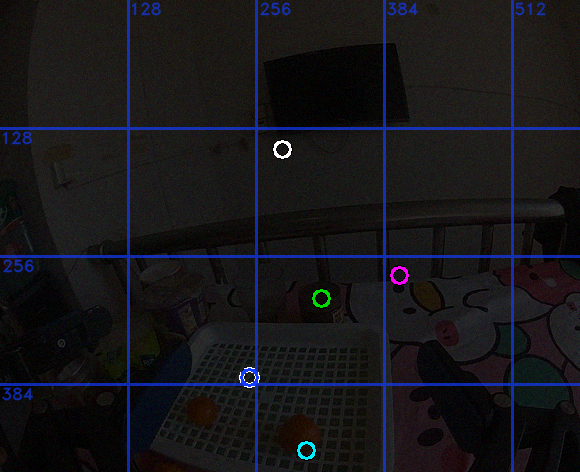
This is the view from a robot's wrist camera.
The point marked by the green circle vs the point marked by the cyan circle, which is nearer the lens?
The point marked by the cyan circle.
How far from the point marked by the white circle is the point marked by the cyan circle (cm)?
156.2 cm.
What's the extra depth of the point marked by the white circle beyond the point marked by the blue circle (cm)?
123.6 cm.
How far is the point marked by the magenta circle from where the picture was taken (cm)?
165.7 cm.
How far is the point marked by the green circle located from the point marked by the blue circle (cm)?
16.4 cm.
